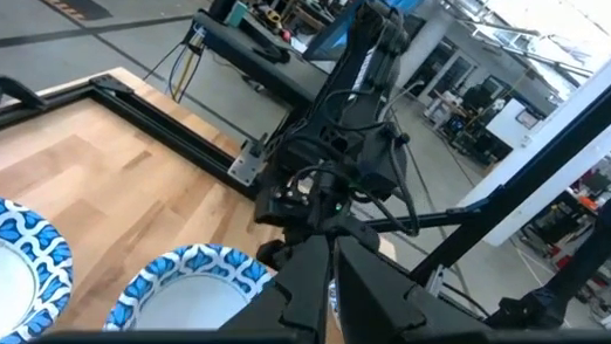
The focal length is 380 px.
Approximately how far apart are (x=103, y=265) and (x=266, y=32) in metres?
0.979

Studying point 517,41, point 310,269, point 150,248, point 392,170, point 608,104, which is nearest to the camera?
point 310,269

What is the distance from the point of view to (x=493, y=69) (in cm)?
539.3

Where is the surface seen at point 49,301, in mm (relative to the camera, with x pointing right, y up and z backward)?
(-258, -130, -368)

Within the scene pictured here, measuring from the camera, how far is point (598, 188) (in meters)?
4.728

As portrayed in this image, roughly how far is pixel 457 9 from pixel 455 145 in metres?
1.877

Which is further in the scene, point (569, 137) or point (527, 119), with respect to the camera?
point (527, 119)

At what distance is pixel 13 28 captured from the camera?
8.009ft

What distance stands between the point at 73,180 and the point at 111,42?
3000mm

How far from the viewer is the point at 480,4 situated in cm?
528.2

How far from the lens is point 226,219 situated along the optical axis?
68.3 centimetres

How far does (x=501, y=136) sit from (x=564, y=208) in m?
1.266

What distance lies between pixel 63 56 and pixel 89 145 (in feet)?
7.900

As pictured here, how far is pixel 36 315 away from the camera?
35.2 centimetres

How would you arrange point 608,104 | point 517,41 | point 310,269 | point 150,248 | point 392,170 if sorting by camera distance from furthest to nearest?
point 517,41
point 608,104
point 150,248
point 392,170
point 310,269

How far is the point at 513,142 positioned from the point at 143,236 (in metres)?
5.883

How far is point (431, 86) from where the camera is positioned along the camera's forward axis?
557.7 centimetres

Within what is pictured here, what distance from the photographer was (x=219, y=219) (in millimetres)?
671

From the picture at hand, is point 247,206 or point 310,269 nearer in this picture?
point 310,269

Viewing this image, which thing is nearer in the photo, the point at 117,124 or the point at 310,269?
the point at 310,269

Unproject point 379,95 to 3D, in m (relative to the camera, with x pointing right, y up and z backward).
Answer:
(0.101, 0.105, -0.527)

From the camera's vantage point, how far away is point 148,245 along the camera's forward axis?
537 mm

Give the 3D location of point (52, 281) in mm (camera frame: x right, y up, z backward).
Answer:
(-271, -117, -391)
